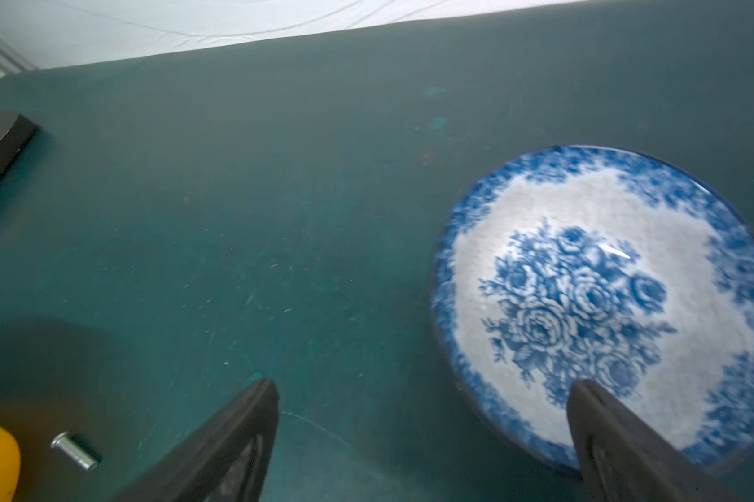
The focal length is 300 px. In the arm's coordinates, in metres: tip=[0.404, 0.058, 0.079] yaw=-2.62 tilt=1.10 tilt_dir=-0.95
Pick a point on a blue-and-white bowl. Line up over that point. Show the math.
Blue-and-white bowl: pixel (607, 276)
Spot straight below the gripper: (435, 425)
Error right in the picture ~ 0.092 m
Error up in the picture ~ 0.059 m
Picture right, in the arm's axes = (cos(yaw), sin(yaw)) = (cos(-2.62), sin(-2.62)) = (-0.867, -0.498)
Picture up, in the arm's axes = (-sin(yaw), cos(yaw)) = (0.498, -0.867)
Move = error right * picture right + error up * picture up = 0.092 * (-0.867, -0.498) + 0.059 * (0.498, -0.867) = (-0.050, -0.097) m
Goal = tip + move = (0.404, 0.058) + (-0.050, -0.097) = (0.354, -0.039) m
Distance to move = sqrt((-0.050)**2 + (-0.097)**2) = 0.109 m
Lined up before moving (within 0.02 m)? 0.109 >= 0.02, so no
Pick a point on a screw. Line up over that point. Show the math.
Screw: pixel (62, 441)
Spot straight below the gripper: (435, 425)
Error right in the picture ~ -0.225 m
Error up in the picture ~ -0.007 m
Picture right, in the arm's axes = (cos(yaw), sin(yaw)) = (cos(-2.62), sin(-2.62)) = (-0.867, -0.498)
Picture up, in the arm's axes = (-sin(yaw), cos(yaw)) = (0.498, -0.867)
Move = error right * picture right + error up * picture up = -0.225 * (-0.867, -0.498) + (-0.007) * (0.498, -0.867) = (0.192, 0.118) m
Goal = tip + move = (0.404, 0.058) + (0.192, 0.118) = (0.596, 0.176) m
Distance to move = sqrt(0.192**2 + 0.118**2) = 0.225 m
Lined up before moving (within 0.02 m)? 0.225 >= 0.02, so no
